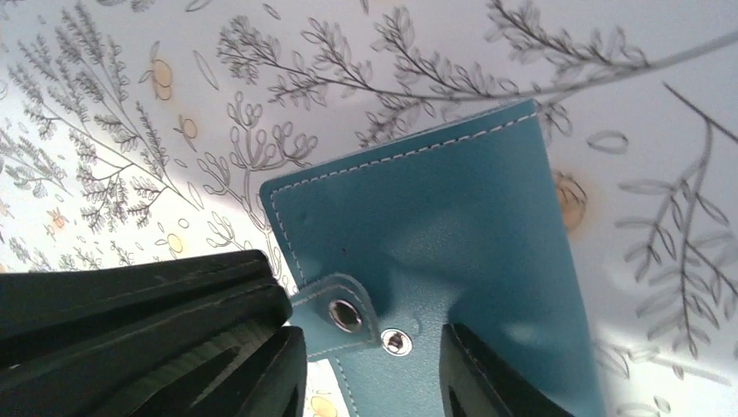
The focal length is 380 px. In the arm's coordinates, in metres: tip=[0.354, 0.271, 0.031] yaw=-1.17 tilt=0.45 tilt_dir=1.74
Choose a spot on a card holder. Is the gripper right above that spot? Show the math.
Card holder: at (421, 219)
Where the gripper would land: (384, 335)
Gap right in the picture ~ 0.009 m
Gap up in the picture ~ 0.033 m
Picture right, in the arm's axes = (cos(yaw), sin(yaw)) = (cos(-1.17), sin(-1.17)) = (0.390, -0.921)
Picture up, in the arm's axes = (-sin(yaw), cos(yaw)) = (0.921, 0.390)
Move = gap right * picture right + gap up * picture up = 0.009 * (0.390, -0.921) + 0.033 * (0.921, 0.390) = (0.034, 0.005) m
Target = tip + move = (0.354, 0.271) + (0.034, 0.005) = (0.388, 0.276) m
Length of the move = sqrt(0.034**2 + 0.005**2) = 0.034 m
Lined up (within 0.02 m)? 0.034 >= 0.02, so no
